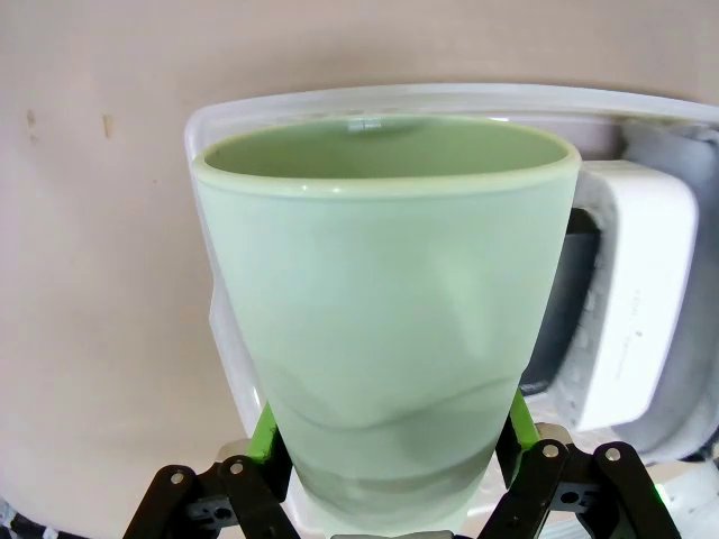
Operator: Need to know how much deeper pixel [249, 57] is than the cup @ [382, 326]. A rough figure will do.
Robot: The camera's distance to pixel [249, 57] is greater than its distance to the cup @ [382, 326] by 0.11 metres.
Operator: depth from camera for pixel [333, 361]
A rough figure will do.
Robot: From the look of it, pixel [333, 361] is 0.07 metres from the camera.
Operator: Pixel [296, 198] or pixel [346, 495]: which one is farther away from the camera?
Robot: Of pixel [296, 198] and pixel [346, 495], the one sitting further away is pixel [346, 495].
